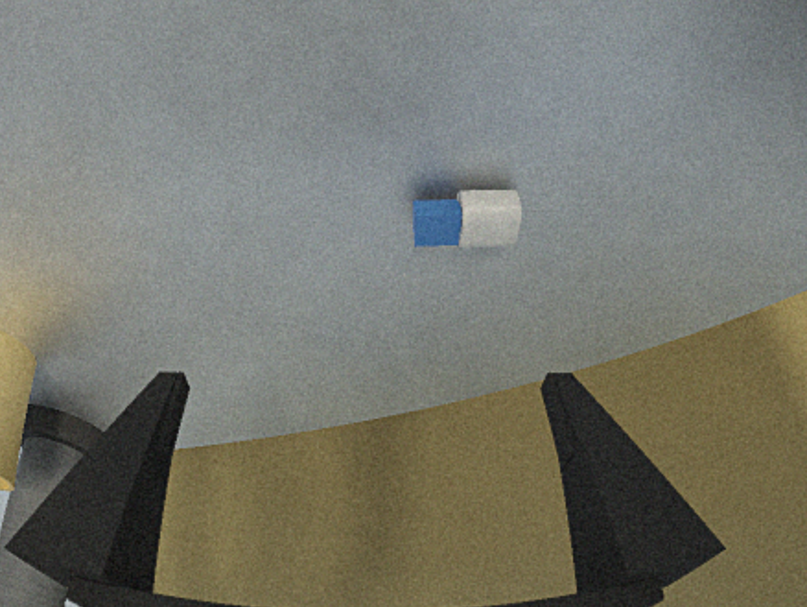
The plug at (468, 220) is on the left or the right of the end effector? right
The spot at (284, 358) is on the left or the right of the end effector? left
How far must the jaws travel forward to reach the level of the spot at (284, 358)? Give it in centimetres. about 8.6 centimetres
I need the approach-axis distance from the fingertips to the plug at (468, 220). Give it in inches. about 2.4 inches
